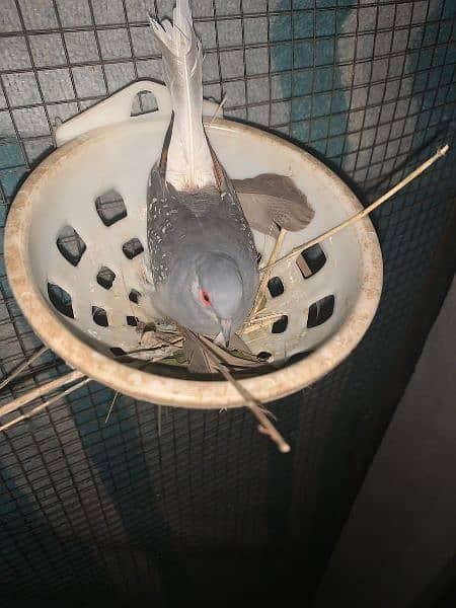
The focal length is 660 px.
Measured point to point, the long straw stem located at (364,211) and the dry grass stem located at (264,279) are 5.5cm apart.
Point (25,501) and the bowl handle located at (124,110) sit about 22.1cm from each other.
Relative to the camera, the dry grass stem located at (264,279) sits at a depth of 25.8cm.
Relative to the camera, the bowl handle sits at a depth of 23.4cm.
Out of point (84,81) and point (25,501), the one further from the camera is point (25,501).
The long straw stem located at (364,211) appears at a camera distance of 21.7cm.
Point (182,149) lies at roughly 22.9cm from the camera.
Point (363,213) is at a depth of 21.7cm.
